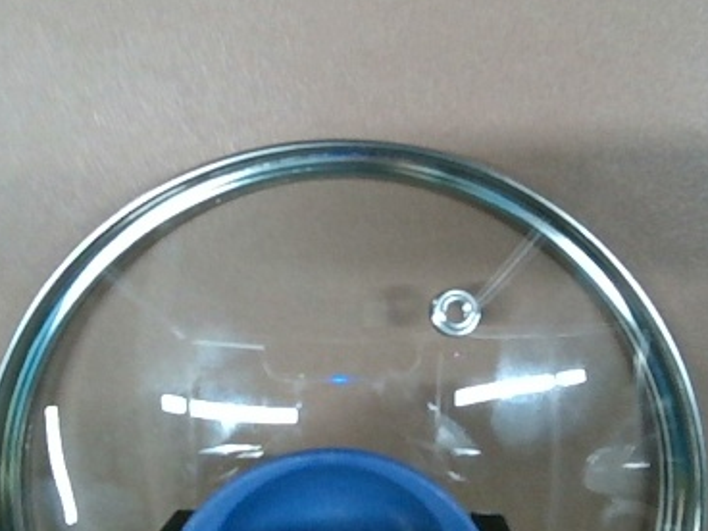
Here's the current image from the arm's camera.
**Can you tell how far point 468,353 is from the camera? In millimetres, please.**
174 mm

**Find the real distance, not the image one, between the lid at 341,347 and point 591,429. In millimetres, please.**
63 mm

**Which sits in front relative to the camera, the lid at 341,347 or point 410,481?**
point 410,481

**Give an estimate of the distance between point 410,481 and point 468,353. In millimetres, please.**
49 mm

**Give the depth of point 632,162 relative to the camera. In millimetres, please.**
172 mm

